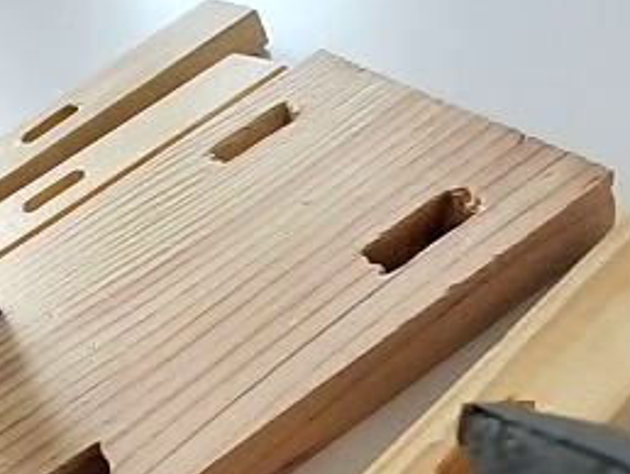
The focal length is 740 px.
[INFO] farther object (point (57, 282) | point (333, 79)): Point (333, 79)
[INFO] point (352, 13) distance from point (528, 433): 12.7 inches
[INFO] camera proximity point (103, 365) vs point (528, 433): Point (528, 433)
